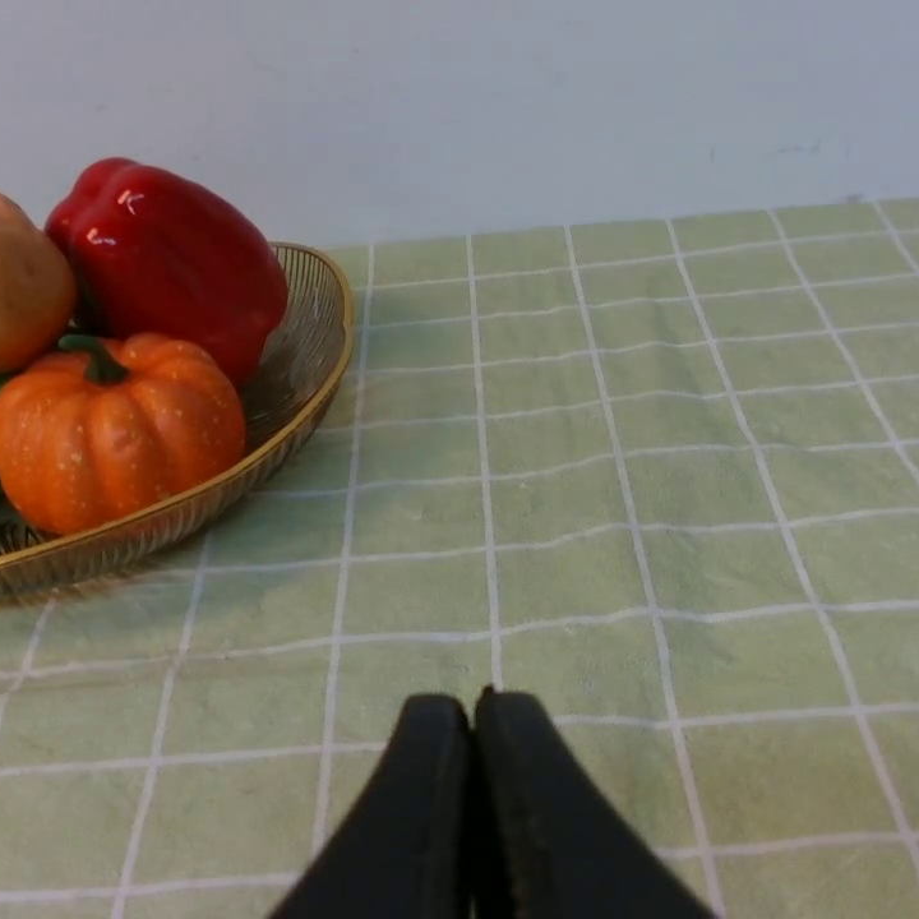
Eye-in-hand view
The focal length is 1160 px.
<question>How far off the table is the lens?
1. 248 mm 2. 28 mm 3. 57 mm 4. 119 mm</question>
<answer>1</answer>
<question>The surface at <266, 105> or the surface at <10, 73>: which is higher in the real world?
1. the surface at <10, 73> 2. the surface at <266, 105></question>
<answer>1</answer>
